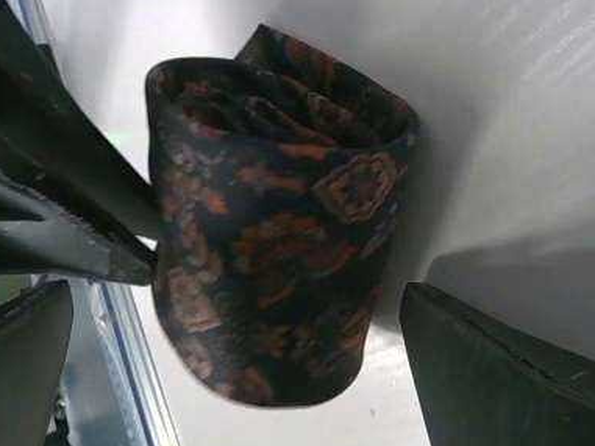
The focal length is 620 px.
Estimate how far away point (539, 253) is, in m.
0.138
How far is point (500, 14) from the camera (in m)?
0.134
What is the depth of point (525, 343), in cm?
10.4
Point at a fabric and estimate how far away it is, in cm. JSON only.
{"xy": [280, 148], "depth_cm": 13.1}
